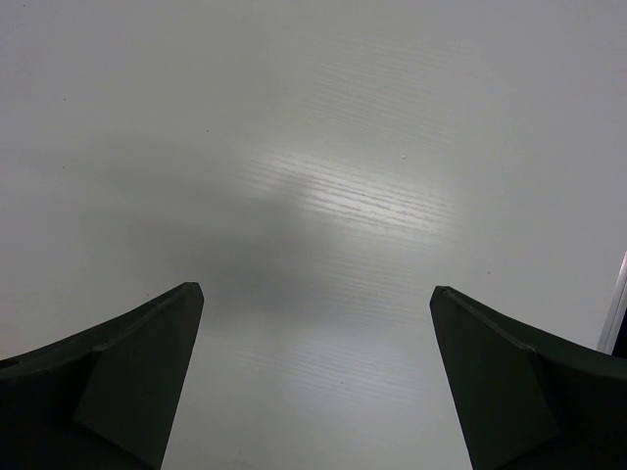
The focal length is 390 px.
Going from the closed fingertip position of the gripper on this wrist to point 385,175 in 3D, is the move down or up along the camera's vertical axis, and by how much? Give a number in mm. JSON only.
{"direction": "up", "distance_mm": 72}

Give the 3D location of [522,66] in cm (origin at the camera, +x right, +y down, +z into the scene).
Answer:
(15.9, -13.7, 30.1)

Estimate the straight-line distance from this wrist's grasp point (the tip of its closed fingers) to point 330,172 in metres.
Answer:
0.168

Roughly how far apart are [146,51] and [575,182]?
0.352 metres

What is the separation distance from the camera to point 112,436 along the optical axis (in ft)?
0.280

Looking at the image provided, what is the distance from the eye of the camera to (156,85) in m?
0.283

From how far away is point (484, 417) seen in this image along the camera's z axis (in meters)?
0.102

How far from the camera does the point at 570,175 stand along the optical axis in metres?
0.314

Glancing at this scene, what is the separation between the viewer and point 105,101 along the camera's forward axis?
28.1cm

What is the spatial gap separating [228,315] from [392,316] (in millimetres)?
132

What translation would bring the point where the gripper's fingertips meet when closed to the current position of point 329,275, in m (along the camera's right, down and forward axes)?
(0.010, 0.007, 0.160)

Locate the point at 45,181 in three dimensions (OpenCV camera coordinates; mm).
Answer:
(-205, -43, 285)

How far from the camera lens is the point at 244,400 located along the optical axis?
31.5cm

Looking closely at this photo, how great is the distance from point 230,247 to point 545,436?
25.5cm

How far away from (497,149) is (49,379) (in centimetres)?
32.1

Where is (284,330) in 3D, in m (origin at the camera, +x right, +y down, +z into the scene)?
(-0.029, 0.073, 0.311)

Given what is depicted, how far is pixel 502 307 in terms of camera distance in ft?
1.059

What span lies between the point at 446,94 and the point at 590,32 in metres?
0.126

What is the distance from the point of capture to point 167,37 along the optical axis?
0.279 m

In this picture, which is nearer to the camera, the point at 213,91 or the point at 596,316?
the point at 213,91

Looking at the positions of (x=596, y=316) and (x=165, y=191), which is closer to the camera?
(x=165, y=191)

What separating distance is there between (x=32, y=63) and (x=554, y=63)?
1.292 feet

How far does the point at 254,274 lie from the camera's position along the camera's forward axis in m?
0.304

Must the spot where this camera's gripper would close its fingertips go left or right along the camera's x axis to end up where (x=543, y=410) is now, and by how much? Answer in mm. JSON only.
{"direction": "right", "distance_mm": 47}

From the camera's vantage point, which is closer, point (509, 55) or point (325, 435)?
point (509, 55)
